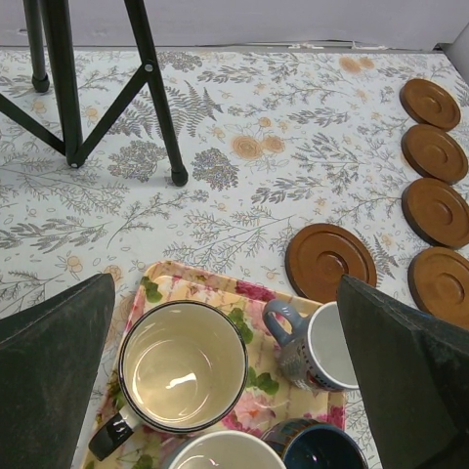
**Q: lateral offset of the cream cup at (182, 361) from the end effector's fingertips. Measure in metres.**
Something like 0.041 m left.

**Looking down the gripper's axis, how far ahead of the tips is the floral tray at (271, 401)? Measure in metres.**
Roughly 0.028 m.

**The coaster at (322, 253) sits on which side of the fingers, left or right?**
I'm going with right.

**How far forward, along the gripper's axis, is the grey-blue cup at (314, 361) from the tips of the jaws? Measure in metres.**
0.032 m more.

**Q: lateral offset of the floral tray from the end effector's fingertips. Measure in metres.**
From here, 0.039 m right.

